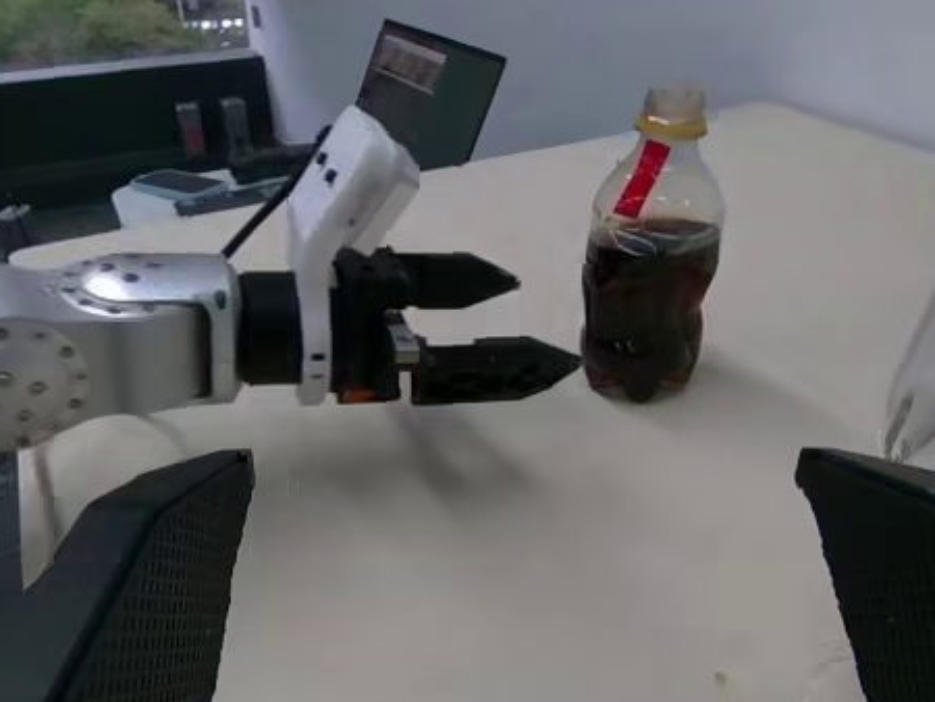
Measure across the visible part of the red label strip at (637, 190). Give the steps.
Real size ≈ 3.6 cm
Edge pixels: (624, 218), (660, 143)
Apparent size = √((660 - 624)² + (218 - 143)²) = 83 px
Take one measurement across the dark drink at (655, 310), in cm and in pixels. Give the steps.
Real size ≈ 5.7 cm
Edge pixels: (585, 303), (701, 315)
Apparent size = √((701 - 585)² + (315 - 303)²) = 117 px
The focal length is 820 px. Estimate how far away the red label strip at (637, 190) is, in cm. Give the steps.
Depth = focal length × real size / apparent size = 820 × 3.6 / 83 = 35.6 cm
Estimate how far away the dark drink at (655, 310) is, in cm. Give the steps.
Depth = focal length × real size / apparent size = 820 × 5.7 / 117 = 39.9 cm
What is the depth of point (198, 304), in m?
0.31
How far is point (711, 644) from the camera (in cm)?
28.3
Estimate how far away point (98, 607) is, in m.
0.06
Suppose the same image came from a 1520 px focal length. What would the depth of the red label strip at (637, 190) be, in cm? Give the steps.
Depth = focal length × real size / apparent size = 1520 × 3.6 / 83 = 65.9 cm
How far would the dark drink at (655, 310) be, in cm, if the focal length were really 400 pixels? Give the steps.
Depth = focal length × real size / apparent size = 400 × 5.7 / 117 = 19.5 cm
